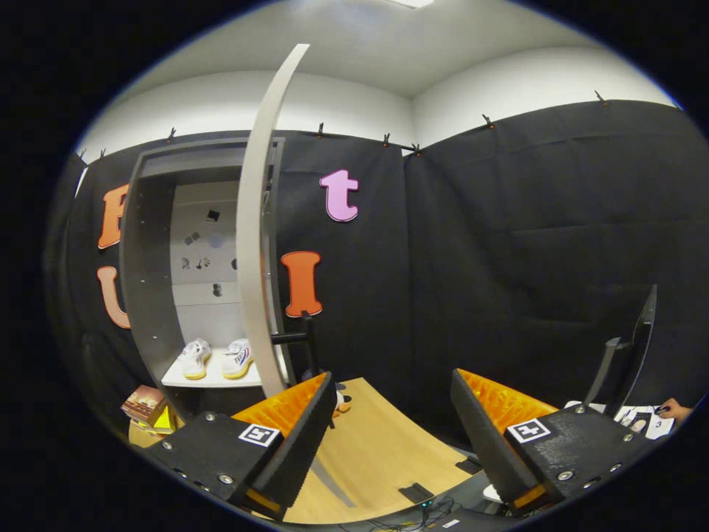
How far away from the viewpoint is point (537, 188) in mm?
666

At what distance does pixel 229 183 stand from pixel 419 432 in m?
1.126

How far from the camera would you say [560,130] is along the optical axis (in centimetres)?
51.6

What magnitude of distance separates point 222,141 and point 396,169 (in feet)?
3.311

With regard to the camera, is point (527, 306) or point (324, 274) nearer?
point (527, 306)

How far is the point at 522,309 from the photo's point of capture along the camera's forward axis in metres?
0.738

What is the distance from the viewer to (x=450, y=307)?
41.20 inches

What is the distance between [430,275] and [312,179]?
78.3 cm

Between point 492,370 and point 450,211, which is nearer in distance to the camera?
point 492,370

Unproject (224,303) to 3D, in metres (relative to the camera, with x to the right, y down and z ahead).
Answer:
(-0.428, 0.130, 0.697)

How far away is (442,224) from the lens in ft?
3.540

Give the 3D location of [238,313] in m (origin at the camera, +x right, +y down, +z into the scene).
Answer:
(-0.384, 0.169, 0.711)

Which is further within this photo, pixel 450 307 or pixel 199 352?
pixel 450 307

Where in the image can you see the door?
(258,221)

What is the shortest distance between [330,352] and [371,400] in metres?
0.340

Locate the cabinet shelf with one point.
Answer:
[210,378]

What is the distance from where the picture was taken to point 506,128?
0.740m

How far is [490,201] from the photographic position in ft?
2.793

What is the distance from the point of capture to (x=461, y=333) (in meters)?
0.986
